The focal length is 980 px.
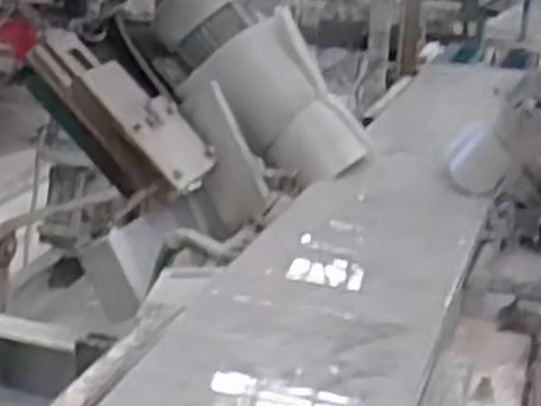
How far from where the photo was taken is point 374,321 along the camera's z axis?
120.2 cm

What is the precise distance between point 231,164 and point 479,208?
40.7cm

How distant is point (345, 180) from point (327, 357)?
1.855 ft

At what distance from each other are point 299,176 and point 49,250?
1.185 metres

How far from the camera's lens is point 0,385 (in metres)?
1.570

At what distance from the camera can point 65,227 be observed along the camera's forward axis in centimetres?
262.5

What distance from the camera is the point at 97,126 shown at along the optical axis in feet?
5.003

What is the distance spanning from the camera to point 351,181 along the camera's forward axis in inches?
64.06

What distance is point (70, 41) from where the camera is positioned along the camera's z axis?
1558 millimetres

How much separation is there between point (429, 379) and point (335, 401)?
11.9 centimetres

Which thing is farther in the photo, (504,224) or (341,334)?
(504,224)

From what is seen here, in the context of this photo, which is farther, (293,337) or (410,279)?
(410,279)

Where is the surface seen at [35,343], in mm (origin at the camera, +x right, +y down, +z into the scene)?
(-345, 205, 1444)

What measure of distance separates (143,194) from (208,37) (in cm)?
28.6

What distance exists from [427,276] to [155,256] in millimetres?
446

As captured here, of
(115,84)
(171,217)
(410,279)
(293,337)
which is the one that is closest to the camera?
(293,337)

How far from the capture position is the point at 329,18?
106.73 inches

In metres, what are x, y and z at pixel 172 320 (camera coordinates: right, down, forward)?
(-0.117, 0.139, 1.173)

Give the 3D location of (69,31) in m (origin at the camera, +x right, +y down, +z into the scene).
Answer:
(-0.325, -0.278, 1.587)

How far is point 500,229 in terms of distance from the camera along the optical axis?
1483 mm

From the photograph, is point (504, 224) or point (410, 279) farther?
point (504, 224)

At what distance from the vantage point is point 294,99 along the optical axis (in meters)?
1.674

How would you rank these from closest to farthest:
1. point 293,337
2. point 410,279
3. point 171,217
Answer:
1. point 293,337
2. point 410,279
3. point 171,217
